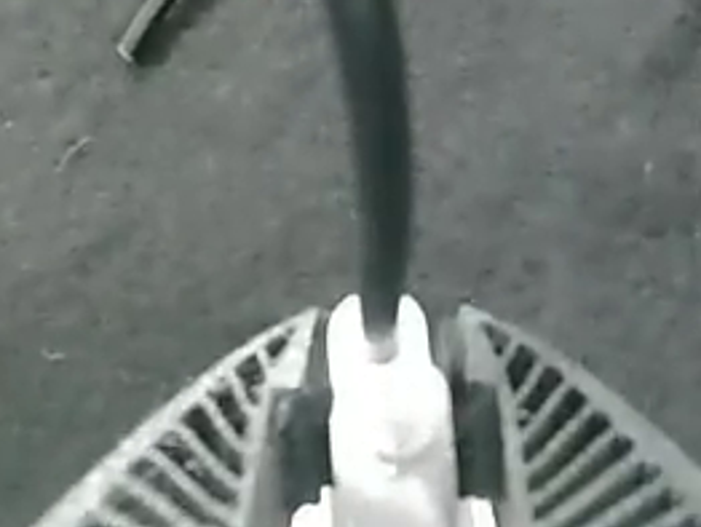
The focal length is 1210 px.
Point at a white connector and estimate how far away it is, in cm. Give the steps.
Position in the image: (391, 522)
Endpoints: (329, 462), (454, 450)
Size in the image = sqrt((454 - 329)**2 + (462 - 450)**2) = 126 px
Actual size ~ 1.2 cm
Depth = focal length * actual size / size in the image = 1210 * 1.2 / 126 = 11.5 cm
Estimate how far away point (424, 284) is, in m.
0.171
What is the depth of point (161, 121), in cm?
19.1
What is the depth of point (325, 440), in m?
0.119
